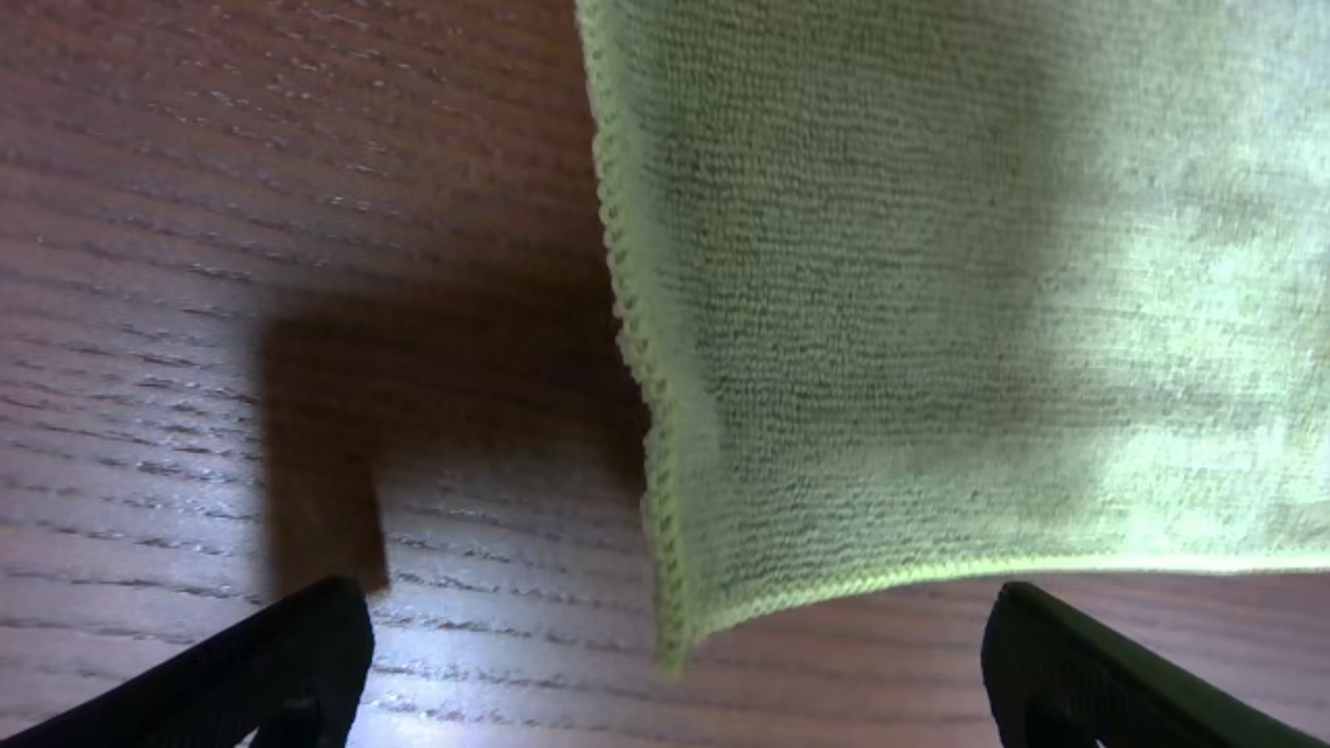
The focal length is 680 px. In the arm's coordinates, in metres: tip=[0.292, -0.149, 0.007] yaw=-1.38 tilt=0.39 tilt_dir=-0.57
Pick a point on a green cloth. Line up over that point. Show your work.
Green cloth: pixel (967, 210)
Where the gripper would land: (651, 592)
Offset right in the image: about 0.058 m
Offset up in the image: about 0.058 m
Image right, in the arm's axes = (cos(yaw), sin(yaw)) = (cos(-1.38), sin(-1.38)) = (0.190, -0.982)
Image up, in the arm's axes = (-sin(yaw), cos(yaw)) = (0.982, 0.190)
Move = offset right * image right + offset up * image up = 0.058 * (0.190, -0.982) + 0.058 * (0.982, 0.190) = (0.068, -0.046) m
New position = tip + move = (0.292, -0.149) + (0.068, -0.046) = (0.360, -0.195) m
Distance to move = sqrt(0.068^2 + (-0.046)^2) = 0.082 m
Already lined up (within 0.02 m)? 0.082 >= 0.02, so no
